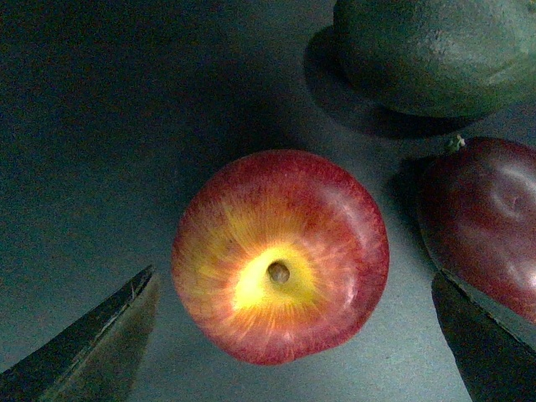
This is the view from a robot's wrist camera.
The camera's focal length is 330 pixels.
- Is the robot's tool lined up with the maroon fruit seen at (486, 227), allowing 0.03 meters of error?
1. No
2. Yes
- 1.
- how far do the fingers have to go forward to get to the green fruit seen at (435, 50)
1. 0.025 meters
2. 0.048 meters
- 2.
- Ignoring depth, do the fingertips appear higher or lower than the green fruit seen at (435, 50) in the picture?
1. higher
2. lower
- 2.
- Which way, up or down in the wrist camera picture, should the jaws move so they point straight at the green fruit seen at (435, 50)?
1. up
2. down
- 1.
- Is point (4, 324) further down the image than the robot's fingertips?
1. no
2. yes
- 2.
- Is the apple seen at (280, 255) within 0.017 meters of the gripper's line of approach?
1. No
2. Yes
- 2.
